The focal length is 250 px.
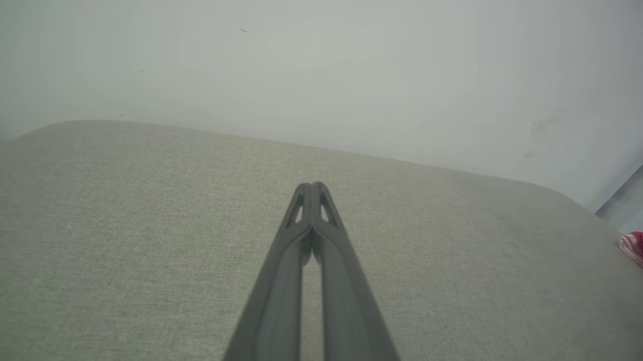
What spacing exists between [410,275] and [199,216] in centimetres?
22.0

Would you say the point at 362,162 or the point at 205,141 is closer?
the point at 205,141

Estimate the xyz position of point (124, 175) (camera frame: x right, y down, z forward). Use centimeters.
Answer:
(-22.8, 0.6, 28.1)

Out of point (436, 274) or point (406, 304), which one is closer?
point (406, 304)

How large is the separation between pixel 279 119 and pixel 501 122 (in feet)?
1.96

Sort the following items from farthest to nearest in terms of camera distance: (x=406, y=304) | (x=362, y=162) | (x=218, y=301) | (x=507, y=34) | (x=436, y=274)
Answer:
(x=507, y=34) → (x=362, y=162) → (x=436, y=274) → (x=406, y=304) → (x=218, y=301)

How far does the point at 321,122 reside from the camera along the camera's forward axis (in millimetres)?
616

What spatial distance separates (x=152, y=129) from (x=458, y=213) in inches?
19.79

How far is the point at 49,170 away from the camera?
267 mm

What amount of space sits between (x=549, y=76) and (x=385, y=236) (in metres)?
0.69

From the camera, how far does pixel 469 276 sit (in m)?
0.26

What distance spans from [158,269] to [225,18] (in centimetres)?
48.8

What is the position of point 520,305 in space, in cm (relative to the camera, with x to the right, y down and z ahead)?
(20.1, 13.6, 23.8)

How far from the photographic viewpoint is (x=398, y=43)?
0.54 m

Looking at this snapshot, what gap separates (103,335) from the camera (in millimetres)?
151

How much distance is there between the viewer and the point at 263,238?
0.24m

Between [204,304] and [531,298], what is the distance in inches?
12.49

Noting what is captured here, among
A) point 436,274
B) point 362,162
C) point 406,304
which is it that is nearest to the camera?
point 406,304

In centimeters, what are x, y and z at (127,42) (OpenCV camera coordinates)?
(-39.7, -26.5, 49.2)

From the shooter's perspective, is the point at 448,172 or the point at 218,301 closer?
the point at 218,301

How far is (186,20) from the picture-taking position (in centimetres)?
48.3

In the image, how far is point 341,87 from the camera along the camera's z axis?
1.896 feet

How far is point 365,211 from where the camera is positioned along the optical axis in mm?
312
